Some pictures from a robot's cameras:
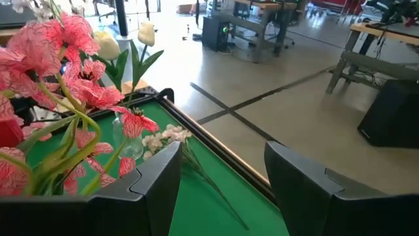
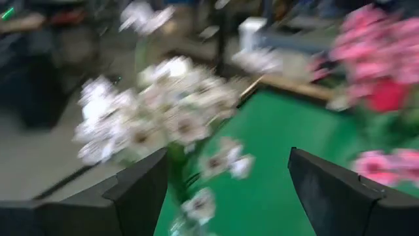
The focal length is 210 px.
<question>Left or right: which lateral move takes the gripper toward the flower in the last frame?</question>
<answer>right</answer>
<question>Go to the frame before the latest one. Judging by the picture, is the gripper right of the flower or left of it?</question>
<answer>right</answer>
